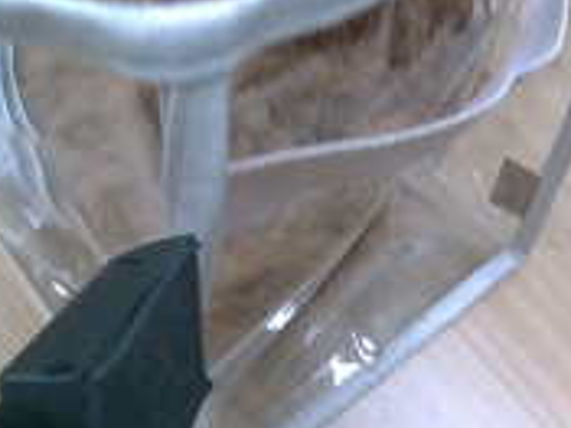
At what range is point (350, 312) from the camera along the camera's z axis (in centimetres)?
31.3

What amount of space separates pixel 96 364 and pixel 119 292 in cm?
1.8

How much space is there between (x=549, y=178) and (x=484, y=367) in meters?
0.090

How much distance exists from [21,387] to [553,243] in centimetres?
33.0

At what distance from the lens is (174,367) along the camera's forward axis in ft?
0.293

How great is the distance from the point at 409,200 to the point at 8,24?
263mm

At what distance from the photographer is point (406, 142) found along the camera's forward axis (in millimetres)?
157

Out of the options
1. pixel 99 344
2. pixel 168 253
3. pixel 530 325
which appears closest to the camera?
pixel 99 344

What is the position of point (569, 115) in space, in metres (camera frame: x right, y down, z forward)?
(0.114, -0.039, 0.273)

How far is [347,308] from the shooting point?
31.3cm

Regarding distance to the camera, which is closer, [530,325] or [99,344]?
[99,344]

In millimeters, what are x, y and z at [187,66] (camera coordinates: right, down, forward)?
(-14, -22, 109)

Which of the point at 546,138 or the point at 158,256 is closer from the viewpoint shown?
the point at 158,256

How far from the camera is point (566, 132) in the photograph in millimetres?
281

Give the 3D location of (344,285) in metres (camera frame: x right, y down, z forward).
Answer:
(0.027, 0.032, 0.319)

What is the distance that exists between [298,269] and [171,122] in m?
0.090

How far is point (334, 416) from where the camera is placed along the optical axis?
0.936 ft

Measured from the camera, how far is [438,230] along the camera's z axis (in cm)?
34.7

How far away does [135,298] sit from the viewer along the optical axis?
8.4 cm

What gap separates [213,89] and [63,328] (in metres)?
0.049

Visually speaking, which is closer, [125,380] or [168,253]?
[125,380]

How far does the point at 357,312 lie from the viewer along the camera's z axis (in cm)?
31.3

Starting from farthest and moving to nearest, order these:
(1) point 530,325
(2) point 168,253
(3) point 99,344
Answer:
1. (1) point 530,325
2. (2) point 168,253
3. (3) point 99,344
